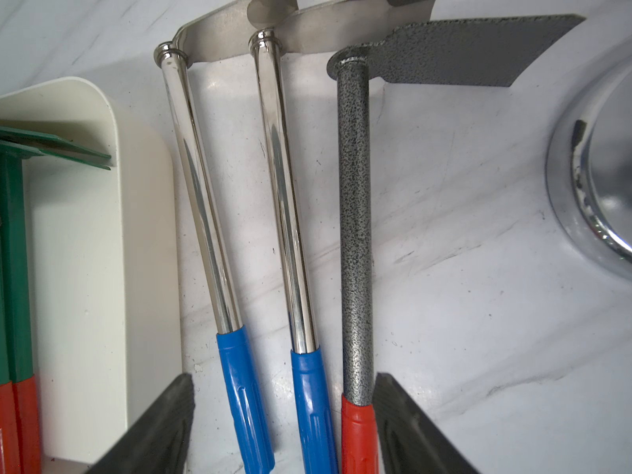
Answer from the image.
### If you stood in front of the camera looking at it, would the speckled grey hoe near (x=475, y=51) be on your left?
yes

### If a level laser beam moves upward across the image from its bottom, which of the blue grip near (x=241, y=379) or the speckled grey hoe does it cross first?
the blue grip

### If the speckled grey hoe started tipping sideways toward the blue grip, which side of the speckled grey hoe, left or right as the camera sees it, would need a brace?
left

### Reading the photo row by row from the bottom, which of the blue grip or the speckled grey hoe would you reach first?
the blue grip

